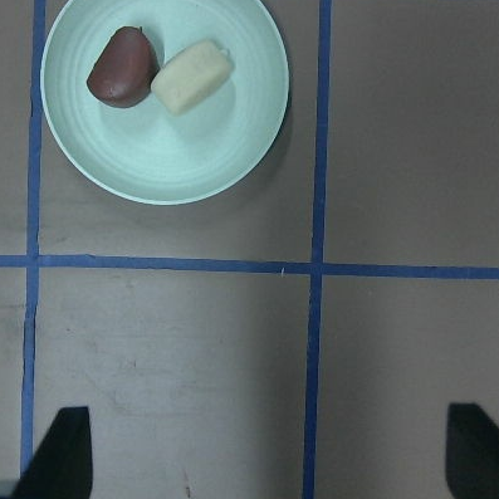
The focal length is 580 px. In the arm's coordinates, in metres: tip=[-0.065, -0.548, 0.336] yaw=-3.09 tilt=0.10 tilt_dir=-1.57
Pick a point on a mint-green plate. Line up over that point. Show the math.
Mint-green plate: at (153, 156)
Where the gripper would land: (232, 274)
Offset right in the image ≈ -0.066 m
Offset up in the image ≈ 0.102 m
Image right, in the arm's axes = (cos(yaw), sin(yaw)) = (cos(-3.09), sin(-3.09)) = (-0.999, -0.052)
Image up, in the arm's axes = (-sin(yaw), cos(yaw)) = (0.052, -0.999)
Move = offset right × image right + offset up × image up = -0.066 × (-0.999, -0.052) + 0.102 × (0.052, -0.999) = (0.071, -0.098) m
Target = tip + move = (-0.065, -0.548) + (0.071, -0.098) = (0.006, -0.646) m
Length of the move = √(0.071² + (-0.098)²) = 0.121 m
Lined up already (within 0.02 m)? 0.121 ≥ 0.02, so no
